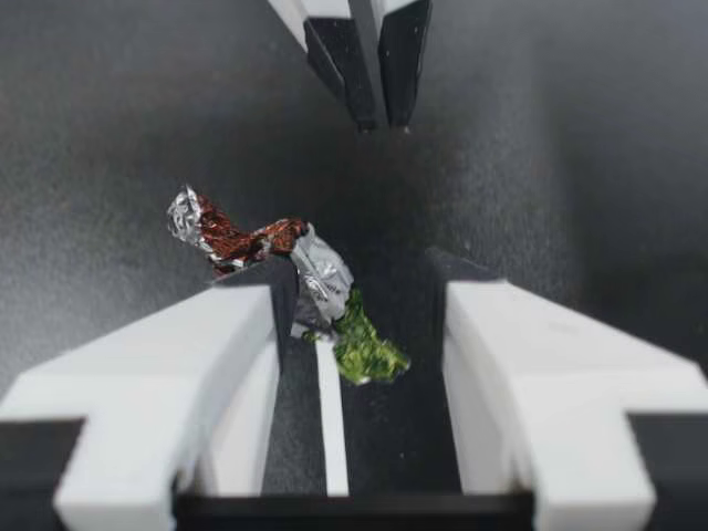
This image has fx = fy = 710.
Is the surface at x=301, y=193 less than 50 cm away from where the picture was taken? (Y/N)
Y
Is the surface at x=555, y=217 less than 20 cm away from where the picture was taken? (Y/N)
N
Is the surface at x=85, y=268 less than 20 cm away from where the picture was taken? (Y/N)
N
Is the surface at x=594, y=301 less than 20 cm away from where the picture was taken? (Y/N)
N
